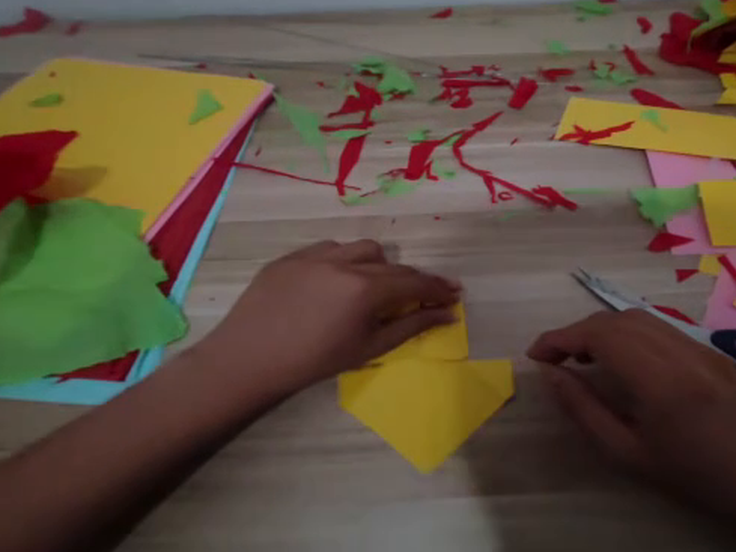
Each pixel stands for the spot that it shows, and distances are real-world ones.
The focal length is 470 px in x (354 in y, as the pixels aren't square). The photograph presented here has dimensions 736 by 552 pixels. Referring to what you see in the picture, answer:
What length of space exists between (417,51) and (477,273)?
293 mm

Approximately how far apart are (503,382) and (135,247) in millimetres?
265

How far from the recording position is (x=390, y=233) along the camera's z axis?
0.333m

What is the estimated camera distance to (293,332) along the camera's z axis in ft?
0.753

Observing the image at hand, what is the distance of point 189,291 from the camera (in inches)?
13.59

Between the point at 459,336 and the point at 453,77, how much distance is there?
30.0 cm

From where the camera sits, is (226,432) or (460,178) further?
(460,178)

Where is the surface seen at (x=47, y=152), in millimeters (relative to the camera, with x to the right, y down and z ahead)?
(-225, -121, 390)

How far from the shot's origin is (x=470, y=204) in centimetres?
32.9

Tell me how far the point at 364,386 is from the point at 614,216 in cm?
22.2

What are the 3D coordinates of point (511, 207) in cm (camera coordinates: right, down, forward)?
(10.3, -6.6, 32.2)

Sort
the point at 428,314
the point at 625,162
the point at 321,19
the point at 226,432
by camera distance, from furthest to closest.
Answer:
the point at 321,19 → the point at 625,162 → the point at 428,314 → the point at 226,432

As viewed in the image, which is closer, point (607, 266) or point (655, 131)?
point (607, 266)

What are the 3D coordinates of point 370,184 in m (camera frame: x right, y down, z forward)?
(0.004, -0.091, 0.353)

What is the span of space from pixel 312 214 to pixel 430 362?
0.165 m

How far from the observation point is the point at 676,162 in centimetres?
30.4

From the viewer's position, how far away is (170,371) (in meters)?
0.242

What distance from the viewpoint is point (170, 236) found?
35.9cm

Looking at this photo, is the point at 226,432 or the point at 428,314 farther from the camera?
the point at 428,314

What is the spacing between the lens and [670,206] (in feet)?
0.959

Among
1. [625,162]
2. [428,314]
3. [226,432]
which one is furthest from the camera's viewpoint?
[625,162]

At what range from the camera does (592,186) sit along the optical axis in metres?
0.313

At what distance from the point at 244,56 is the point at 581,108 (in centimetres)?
31.1
